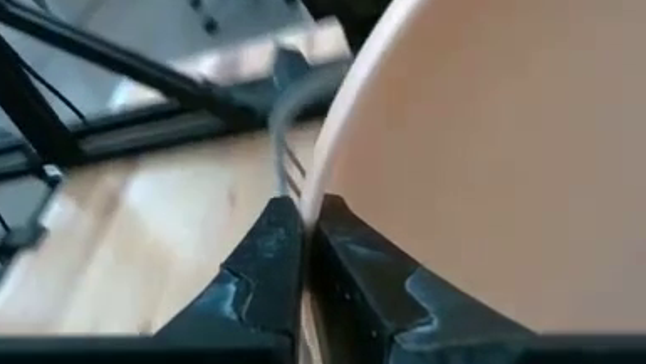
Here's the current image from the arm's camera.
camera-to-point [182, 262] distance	16.6 inches
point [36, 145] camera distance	21.8 inches
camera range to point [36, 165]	22.6 inches
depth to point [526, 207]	5.3 inches
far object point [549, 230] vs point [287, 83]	point [287, 83]
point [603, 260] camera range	5.8 inches
